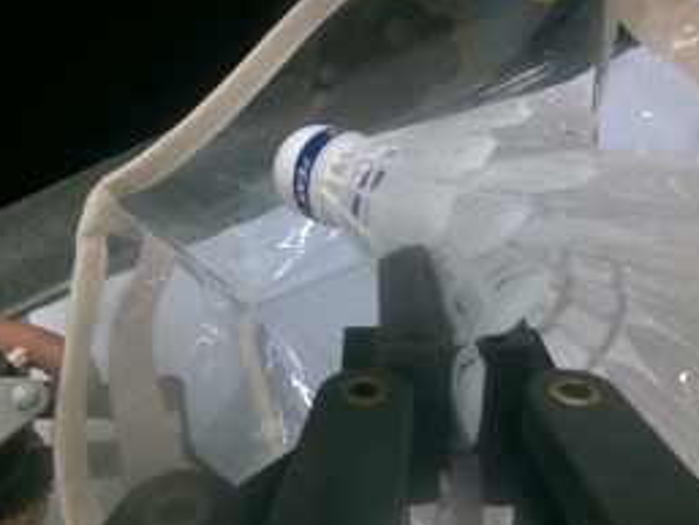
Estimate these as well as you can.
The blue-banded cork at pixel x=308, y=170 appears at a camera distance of 183 millimetres.
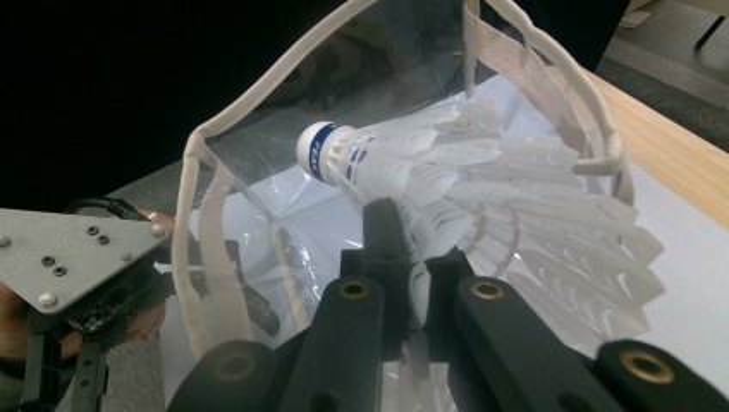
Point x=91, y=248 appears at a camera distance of 186 millimetres.
